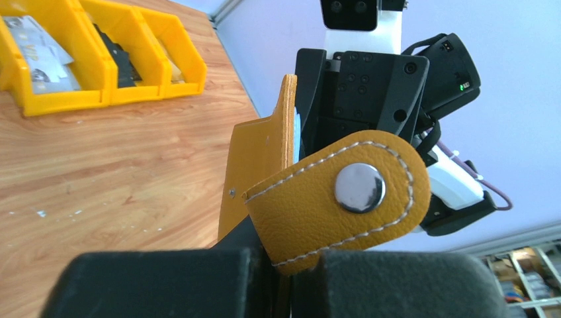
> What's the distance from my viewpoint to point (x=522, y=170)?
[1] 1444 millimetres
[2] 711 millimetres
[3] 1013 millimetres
[2] 711 millimetres
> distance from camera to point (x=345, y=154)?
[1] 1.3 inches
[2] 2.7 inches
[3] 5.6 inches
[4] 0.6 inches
[2] 2.7 inches
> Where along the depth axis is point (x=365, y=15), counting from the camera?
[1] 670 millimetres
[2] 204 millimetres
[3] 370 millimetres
[2] 204 millimetres
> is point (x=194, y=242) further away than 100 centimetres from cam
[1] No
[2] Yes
[1] No
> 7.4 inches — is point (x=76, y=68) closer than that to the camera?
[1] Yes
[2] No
[2] No
